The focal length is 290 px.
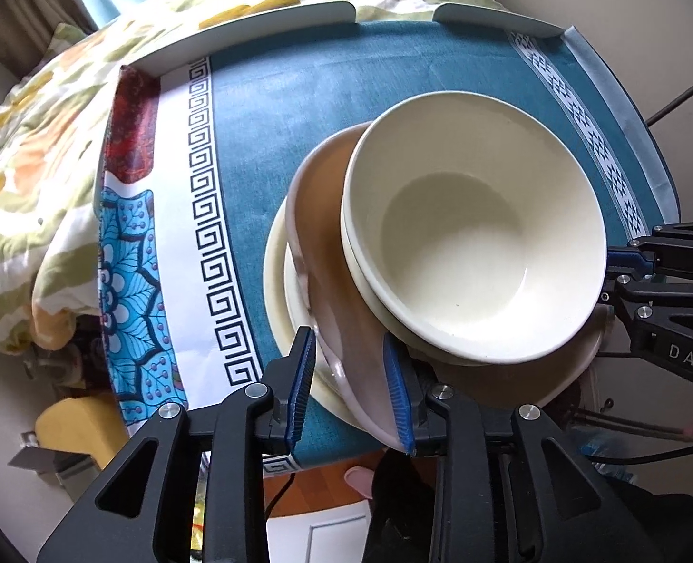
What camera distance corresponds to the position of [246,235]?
19.5cm

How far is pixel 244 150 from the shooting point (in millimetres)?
206

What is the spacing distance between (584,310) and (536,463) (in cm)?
6.7

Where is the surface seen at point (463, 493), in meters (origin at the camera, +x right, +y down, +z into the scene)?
(0.024, 0.044, 0.045)

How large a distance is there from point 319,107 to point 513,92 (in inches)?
8.64

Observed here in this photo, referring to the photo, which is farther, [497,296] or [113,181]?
[113,181]

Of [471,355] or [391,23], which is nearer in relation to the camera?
[471,355]

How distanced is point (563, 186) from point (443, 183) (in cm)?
6.2

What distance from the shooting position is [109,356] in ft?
0.512

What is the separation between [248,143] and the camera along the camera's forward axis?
0.207 m

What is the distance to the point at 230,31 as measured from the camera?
0.202 meters

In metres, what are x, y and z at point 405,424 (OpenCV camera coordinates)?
(0.016, 0.040, 0.074)

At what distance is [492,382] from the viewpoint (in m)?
0.116

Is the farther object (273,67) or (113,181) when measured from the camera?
(273,67)

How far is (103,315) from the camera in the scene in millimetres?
157

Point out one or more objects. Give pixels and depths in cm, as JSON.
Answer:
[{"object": "cream plates", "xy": [278, 276], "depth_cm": 15.4}]

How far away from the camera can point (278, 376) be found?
3.52 inches

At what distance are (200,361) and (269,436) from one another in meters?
0.137
